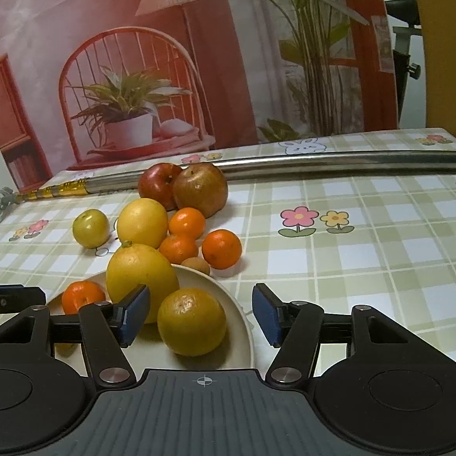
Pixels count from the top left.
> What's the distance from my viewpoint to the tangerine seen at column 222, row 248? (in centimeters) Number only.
25.3
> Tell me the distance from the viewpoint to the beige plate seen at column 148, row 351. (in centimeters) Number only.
20.0
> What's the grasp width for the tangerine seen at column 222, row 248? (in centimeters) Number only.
3.5
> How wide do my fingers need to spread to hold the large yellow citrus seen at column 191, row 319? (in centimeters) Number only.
4.4
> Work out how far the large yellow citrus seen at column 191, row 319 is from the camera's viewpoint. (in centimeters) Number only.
17.3
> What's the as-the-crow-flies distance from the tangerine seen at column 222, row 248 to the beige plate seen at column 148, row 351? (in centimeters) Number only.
10.6
